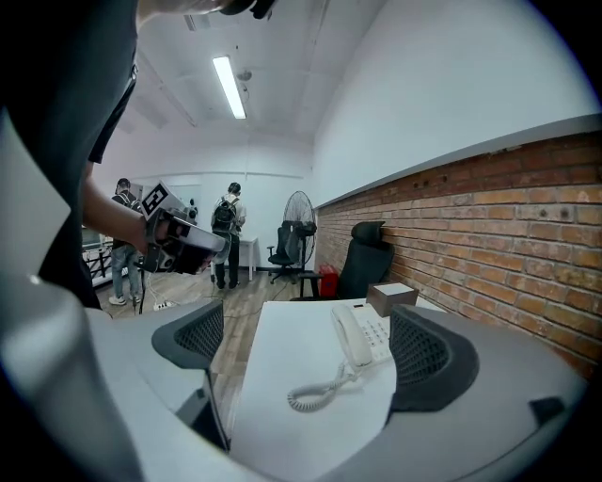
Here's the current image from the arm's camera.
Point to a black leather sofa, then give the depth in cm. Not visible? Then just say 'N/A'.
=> N/A
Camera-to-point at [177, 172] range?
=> About 263 cm.
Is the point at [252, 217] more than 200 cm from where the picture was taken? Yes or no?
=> yes
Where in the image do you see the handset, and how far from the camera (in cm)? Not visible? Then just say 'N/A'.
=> [350, 337], 32 cm
